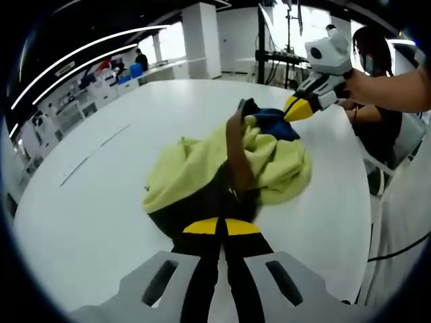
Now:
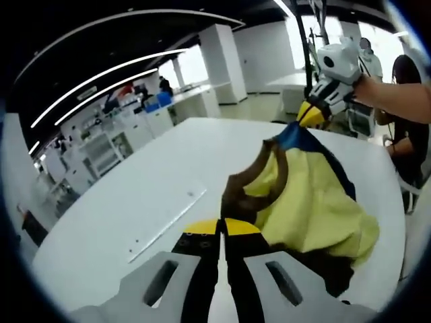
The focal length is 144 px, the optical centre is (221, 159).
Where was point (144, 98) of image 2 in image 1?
[119, 72]
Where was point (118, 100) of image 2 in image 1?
[94, 75]
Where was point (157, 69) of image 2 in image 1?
[136, 45]
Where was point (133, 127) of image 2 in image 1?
[103, 98]
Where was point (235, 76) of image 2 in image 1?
[211, 53]
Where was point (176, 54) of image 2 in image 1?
[157, 30]
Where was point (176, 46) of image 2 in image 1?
[158, 22]
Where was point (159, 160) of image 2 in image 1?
[110, 112]
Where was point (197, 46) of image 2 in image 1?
[179, 23]
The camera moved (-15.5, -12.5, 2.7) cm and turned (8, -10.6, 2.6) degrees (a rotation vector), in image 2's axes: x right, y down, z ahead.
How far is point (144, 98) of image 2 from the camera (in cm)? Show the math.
Match in image 1: (119, 72)
Lens distortion: too large to triangulate
Depth by eye ≈ 374.7 cm
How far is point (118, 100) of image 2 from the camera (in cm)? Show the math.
Match in image 1: (94, 75)
Lens distortion: too large to triangulate
Depth by eye ≈ 425.7 cm
